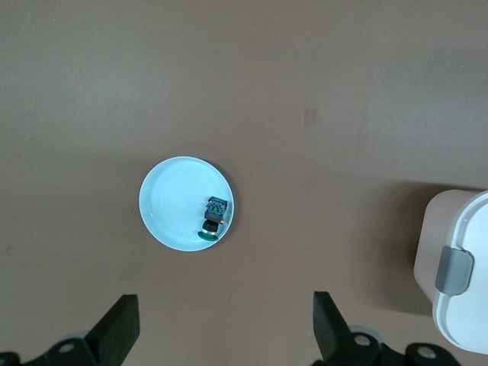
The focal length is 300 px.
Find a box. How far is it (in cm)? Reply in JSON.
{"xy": [463, 284], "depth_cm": 40.6}
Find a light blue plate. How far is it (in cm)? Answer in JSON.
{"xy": [177, 191], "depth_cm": 57.7}
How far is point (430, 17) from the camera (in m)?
0.48
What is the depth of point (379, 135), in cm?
52.1
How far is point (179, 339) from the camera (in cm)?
63.4
